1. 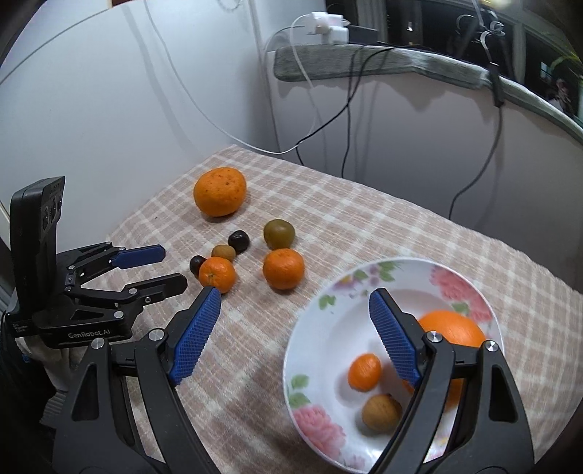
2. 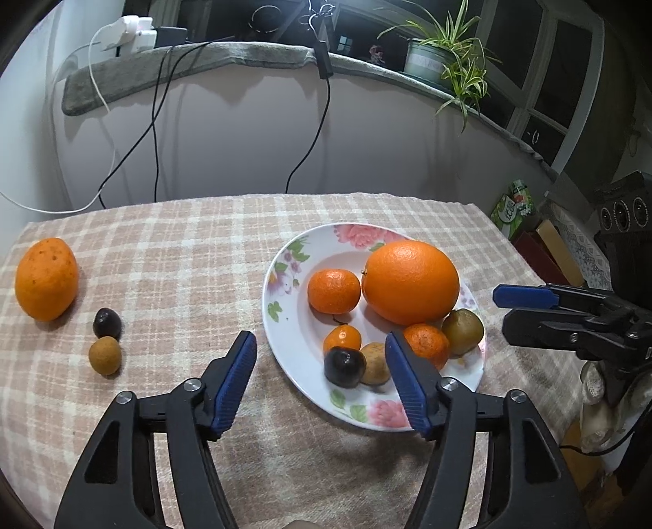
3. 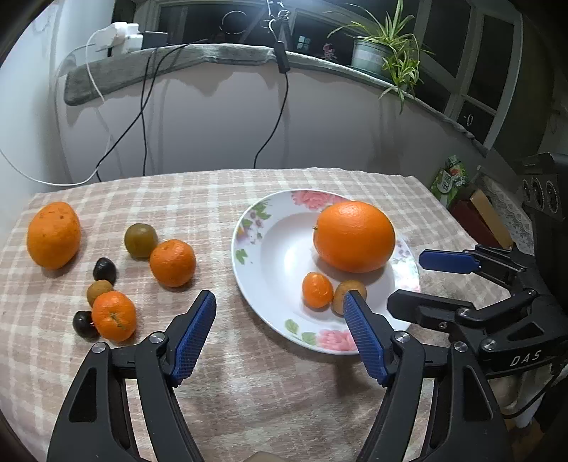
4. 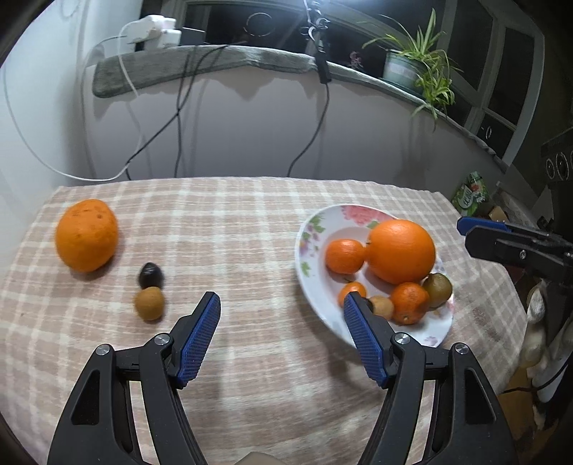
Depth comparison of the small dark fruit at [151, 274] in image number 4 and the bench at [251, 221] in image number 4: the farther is the bench.
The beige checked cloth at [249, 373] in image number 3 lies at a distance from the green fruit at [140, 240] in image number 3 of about 0.14 m.
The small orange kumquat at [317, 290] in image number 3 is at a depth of 0.16 m.
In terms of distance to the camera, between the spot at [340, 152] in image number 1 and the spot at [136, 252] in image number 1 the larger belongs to the spot at [340, 152] in image number 1.
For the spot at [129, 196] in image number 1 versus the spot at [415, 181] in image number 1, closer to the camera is the spot at [129, 196] in image number 1.
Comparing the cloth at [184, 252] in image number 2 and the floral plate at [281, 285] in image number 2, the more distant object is the cloth.
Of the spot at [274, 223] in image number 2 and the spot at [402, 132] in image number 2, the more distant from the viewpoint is the spot at [402, 132] in image number 2.
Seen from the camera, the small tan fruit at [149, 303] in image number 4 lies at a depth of 0.14 m.
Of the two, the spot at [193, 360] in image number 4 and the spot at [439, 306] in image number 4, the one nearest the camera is the spot at [193, 360] in image number 4.
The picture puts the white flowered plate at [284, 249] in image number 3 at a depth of 0.21 m.
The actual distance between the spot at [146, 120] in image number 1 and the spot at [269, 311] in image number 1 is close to 0.38 m.
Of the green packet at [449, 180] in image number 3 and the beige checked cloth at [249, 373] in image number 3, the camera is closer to the beige checked cloth.
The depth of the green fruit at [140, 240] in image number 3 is 0.17 m.
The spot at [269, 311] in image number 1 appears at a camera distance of 0.20 m.
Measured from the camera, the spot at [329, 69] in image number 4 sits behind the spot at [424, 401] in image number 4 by 0.20 m.
